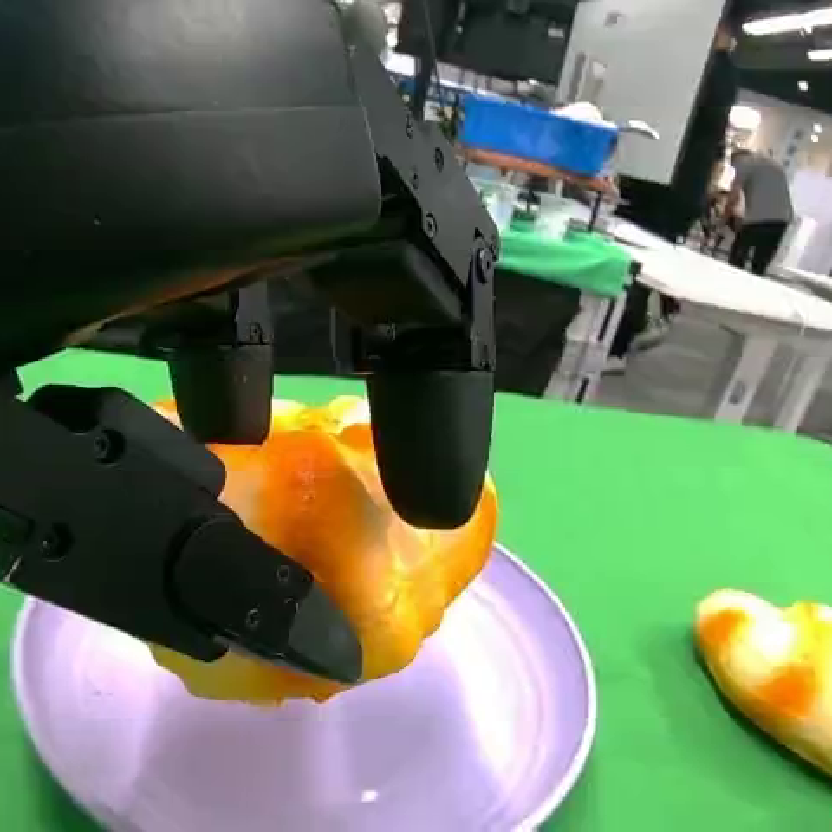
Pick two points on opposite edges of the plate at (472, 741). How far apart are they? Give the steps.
Real size ≈ 17.3 cm
Edge pixels: (33, 742), (592, 678)
Size in pixels = √((592 - 33)² + (742 - 678)²) = 563 px
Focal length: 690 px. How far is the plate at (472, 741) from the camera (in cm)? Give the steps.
Distance = focal length × real size / size in pixels = 690 × 17.3 / 563 = 21.2 cm
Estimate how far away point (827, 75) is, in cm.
442.9
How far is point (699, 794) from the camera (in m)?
0.231
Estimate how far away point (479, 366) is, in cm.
13.8
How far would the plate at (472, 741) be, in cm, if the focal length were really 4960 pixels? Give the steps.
Distance = focal length × real size / size in pixels = 4960 × 17.3 / 563 = 152.4 cm
